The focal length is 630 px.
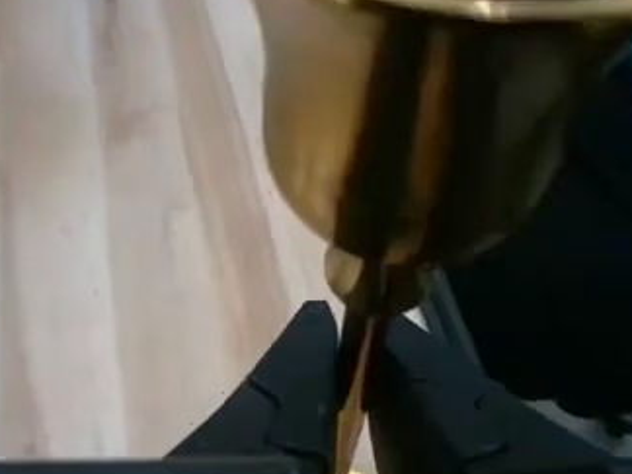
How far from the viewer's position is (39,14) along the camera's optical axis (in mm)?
351

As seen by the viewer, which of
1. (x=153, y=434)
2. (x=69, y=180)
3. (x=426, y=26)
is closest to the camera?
(x=426, y=26)

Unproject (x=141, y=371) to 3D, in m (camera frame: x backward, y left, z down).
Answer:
(-0.253, 0.070, 0.054)

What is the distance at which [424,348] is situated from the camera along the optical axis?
0.087m

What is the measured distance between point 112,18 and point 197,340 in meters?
0.209

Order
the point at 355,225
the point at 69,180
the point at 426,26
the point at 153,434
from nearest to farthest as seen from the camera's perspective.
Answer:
the point at 426,26, the point at 355,225, the point at 153,434, the point at 69,180

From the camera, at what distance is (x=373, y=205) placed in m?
0.069

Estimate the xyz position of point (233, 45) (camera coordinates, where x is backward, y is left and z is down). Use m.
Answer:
(-0.373, 0.050, -0.114)

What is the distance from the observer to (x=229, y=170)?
320 millimetres

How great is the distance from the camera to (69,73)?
0.331 m

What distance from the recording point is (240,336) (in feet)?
0.891

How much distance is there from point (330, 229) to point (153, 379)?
0.198 metres

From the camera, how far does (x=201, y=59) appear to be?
14.21 inches

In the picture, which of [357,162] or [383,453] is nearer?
[357,162]

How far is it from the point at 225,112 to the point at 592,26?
305 millimetres

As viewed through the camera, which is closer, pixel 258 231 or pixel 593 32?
pixel 593 32

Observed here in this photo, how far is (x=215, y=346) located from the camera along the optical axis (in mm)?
266

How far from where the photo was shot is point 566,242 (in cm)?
59.2

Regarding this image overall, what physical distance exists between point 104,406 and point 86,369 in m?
0.017

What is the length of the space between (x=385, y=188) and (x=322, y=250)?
0.779ft

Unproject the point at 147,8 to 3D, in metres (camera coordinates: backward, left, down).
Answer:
(-0.373, 0.102, -0.138)

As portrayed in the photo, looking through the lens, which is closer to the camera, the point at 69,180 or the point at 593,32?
the point at 593,32
